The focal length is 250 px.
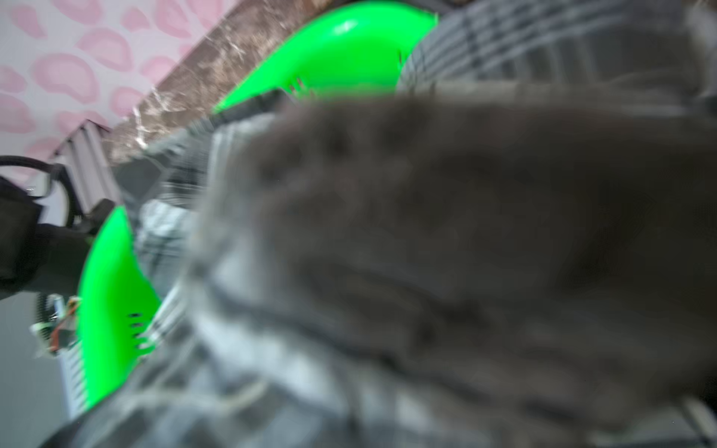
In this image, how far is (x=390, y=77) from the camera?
0.177 meters

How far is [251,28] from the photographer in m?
0.382

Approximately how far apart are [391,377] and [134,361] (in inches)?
6.36

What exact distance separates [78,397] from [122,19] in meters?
0.505

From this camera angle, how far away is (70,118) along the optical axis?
1.408ft

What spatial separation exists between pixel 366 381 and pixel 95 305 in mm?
182

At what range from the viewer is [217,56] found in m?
0.386

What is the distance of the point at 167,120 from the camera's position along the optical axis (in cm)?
37.1

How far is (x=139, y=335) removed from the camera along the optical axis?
153 mm

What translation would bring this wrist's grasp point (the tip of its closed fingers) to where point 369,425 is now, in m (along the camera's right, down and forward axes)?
(0.003, -0.007, -0.037)

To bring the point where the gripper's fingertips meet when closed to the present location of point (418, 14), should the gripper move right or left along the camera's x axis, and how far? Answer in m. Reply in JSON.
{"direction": "right", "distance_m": 0.036}

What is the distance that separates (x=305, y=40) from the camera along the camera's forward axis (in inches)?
6.79

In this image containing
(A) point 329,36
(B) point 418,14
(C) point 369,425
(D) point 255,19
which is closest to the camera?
(C) point 369,425

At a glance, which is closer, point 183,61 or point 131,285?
point 131,285

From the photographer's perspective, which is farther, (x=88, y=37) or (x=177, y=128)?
(x=88, y=37)

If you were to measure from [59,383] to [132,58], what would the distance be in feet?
1.537

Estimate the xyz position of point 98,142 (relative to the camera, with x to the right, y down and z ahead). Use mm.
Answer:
(-428, -127, 415)

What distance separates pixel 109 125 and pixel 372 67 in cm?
55.7

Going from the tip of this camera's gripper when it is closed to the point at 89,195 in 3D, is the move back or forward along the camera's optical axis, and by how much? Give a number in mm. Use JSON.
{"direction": "forward", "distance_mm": 273}

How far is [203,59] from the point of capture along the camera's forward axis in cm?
39.5

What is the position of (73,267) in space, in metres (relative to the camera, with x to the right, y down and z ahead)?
(-0.289, 0.040, 0.256)

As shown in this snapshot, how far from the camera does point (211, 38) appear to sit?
41.0cm

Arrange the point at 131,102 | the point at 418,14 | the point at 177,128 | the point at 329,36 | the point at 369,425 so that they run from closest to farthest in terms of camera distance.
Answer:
the point at 369,425 < the point at 418,14 < the point at 329,36 < the point at 177,128 < the point at 131,102

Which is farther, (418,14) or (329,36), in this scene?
(329,36)

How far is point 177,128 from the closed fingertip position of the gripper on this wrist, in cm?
40.6

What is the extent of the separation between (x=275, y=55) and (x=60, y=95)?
19.42 inches

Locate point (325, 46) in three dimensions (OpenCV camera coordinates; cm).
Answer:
(-2.1, -11.6, 17.4)
